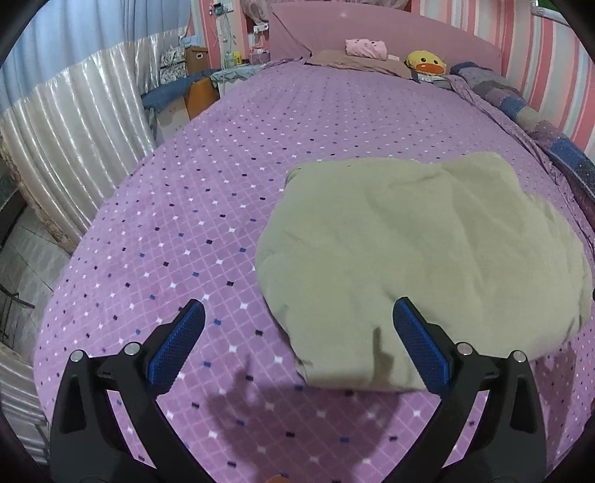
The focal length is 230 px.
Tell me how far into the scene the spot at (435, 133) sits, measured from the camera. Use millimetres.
528mm
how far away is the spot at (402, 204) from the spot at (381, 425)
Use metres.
0.211m
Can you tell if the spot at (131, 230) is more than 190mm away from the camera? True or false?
True
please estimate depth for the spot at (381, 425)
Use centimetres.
15.6cm
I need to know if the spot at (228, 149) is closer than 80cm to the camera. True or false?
True
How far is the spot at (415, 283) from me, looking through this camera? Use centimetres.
15.2cm
